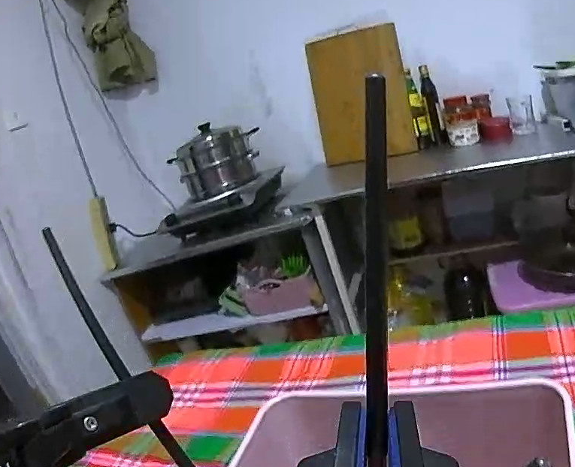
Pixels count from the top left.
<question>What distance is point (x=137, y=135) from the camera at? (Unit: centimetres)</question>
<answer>171.1 centimetres</answer>
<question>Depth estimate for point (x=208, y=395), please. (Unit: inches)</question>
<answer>20.5 inches</answer>
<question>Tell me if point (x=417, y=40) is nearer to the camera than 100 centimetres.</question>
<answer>Nope</answer>
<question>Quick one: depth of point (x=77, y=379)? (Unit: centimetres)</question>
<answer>127.4 centimetres</answer>
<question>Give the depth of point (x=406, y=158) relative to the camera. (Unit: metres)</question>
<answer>1.358 metres</answer>
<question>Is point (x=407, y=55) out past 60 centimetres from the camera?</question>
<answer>Yep</answer>
